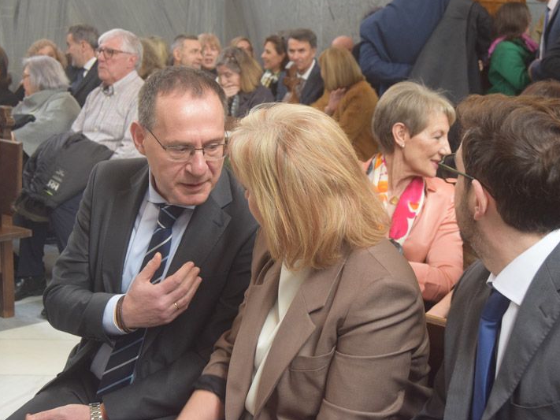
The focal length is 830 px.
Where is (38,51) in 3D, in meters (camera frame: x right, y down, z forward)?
(-2.47, -1.62, 8.43)

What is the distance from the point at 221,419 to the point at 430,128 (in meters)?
1.67

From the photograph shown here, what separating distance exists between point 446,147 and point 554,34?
7.16 feet

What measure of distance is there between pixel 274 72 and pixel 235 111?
2.04 meters

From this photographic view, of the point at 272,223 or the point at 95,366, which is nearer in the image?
the point at 272,223

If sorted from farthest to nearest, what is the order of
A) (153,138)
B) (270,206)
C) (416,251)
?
1. (416,251)
2. (153,138)
3. (270,206)

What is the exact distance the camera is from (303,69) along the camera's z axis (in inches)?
307

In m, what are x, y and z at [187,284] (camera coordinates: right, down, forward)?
(-0.25, 0.20, 2.25)

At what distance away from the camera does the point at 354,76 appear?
6.19 m

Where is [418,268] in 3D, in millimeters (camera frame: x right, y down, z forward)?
(491, 206, 2925)

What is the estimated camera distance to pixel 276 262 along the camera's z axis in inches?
84.2

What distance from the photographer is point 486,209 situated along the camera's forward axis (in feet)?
5.70

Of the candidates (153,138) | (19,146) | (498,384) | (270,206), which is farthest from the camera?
(19,146)

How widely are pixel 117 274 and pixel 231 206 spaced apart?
1.33 feet

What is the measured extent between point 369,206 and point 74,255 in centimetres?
107

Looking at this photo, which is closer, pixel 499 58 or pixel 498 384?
pixel 498 384

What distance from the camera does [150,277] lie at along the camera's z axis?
229cm

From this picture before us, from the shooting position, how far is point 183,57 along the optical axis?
8.68 metres

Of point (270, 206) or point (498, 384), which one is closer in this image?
point (498, 384)

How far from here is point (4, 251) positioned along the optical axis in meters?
5.25

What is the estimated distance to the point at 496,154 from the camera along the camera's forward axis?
5.55 feet

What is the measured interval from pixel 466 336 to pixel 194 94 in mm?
1095

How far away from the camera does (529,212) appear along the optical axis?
66.3 inches
